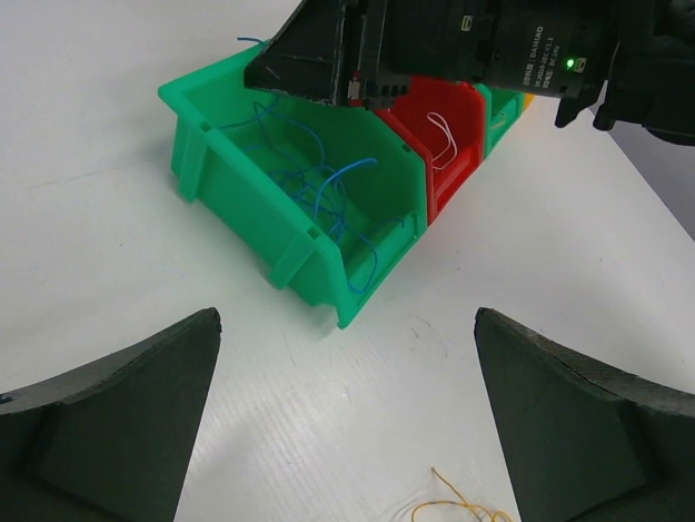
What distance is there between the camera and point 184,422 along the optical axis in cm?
11.7

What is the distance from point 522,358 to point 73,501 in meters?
0.097

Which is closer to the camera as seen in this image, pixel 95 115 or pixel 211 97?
pixel 211 97

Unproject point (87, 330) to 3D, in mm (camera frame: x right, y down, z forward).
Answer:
(-149, 40, 249)

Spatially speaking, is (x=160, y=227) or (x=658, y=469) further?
(x=160, y=227)

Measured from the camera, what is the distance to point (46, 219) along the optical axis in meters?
0.264

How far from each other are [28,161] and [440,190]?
0.975 feet

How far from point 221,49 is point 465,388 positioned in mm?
356

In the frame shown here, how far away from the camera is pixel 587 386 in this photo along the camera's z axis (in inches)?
3.14

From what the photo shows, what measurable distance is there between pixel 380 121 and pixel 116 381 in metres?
0.270

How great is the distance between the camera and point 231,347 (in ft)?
0.916

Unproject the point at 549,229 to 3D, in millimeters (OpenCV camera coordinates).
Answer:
(224, -34, 479)

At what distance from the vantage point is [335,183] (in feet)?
1.191

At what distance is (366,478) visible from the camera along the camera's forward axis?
11.02 inches

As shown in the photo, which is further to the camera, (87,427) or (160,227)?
(160,227)

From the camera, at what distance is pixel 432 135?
0.424 meters

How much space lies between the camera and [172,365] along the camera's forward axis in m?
0.110

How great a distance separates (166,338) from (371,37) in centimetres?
19.0

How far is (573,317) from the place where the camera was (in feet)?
1.419

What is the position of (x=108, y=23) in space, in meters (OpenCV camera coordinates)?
(-0.189, -0.188, 0.347)

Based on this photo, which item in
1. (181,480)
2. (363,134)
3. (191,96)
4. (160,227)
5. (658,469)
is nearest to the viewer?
(658,469)

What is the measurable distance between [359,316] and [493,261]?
16.4cm

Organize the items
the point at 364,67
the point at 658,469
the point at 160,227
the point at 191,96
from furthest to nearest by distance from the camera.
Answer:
the point at 160,227
the point at 191,96
the point at 364,67
the point at 658,469
